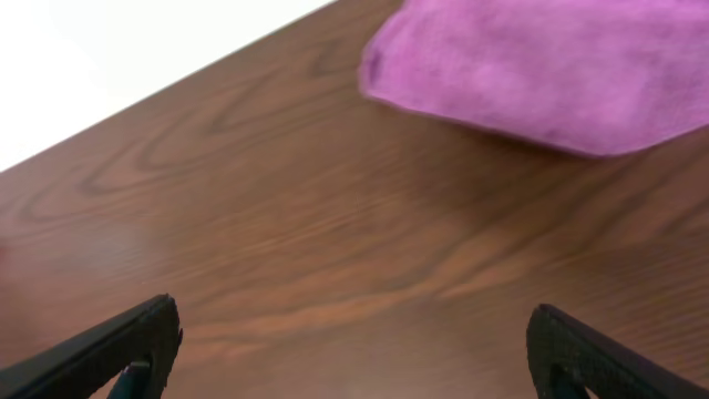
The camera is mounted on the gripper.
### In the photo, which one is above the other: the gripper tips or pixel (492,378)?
The gripper tips

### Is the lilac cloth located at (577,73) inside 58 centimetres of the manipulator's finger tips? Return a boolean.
True

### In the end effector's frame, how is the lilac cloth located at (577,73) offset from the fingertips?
Right: 15.5 centimetres, up: 4.7 centimetres, forward: 18.9 centimetres

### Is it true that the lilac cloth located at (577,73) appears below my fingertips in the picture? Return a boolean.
False

